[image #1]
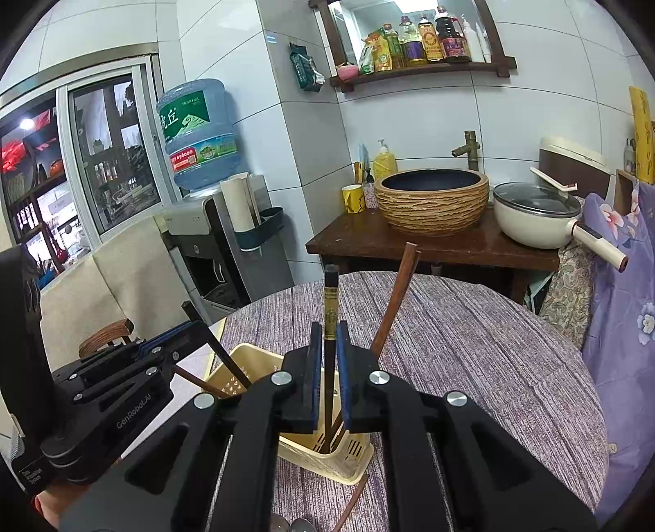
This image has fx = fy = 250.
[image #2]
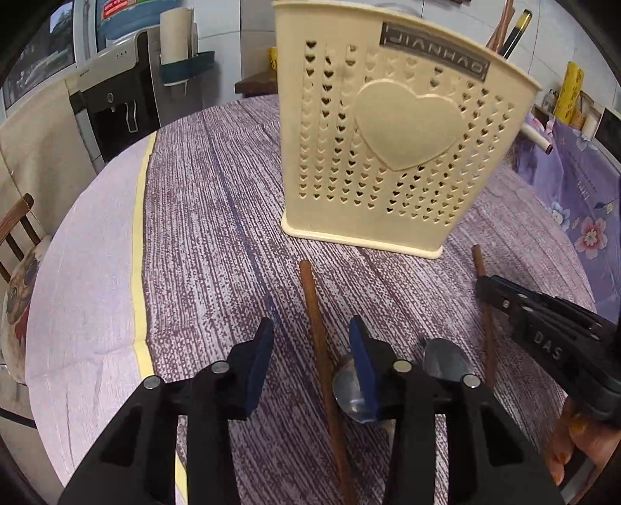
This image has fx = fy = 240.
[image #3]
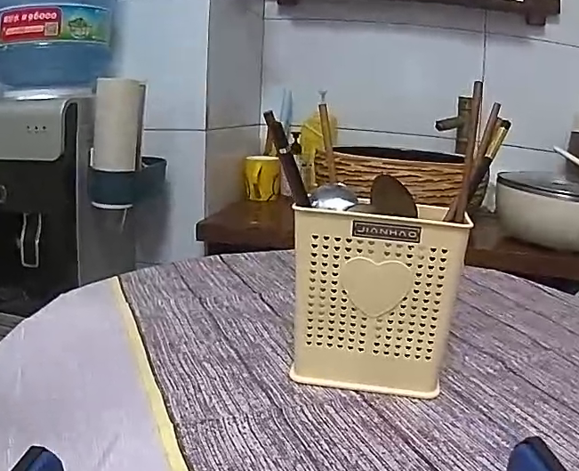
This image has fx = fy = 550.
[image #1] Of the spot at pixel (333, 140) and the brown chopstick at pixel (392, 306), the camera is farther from the spot at pixel (333, 140).
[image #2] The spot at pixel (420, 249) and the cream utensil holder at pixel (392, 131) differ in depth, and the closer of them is the cream utensil holder at pixel (392, 131).
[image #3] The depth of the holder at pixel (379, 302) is 43 centimetres.
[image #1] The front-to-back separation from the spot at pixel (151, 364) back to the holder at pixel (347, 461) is 5 centimetres.
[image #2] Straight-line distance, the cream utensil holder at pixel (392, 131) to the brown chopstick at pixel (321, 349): 12 centimetres.
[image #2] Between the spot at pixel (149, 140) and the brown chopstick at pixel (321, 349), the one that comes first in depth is the brown chopstick at pixel (321, 349).
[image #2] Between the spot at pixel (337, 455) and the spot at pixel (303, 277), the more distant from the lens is the spot at pixel (303, 277).
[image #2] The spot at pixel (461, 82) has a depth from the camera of 7 centimetres.
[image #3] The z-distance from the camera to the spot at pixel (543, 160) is 134 centimetres.
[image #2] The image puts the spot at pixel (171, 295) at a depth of 14 centimetres.
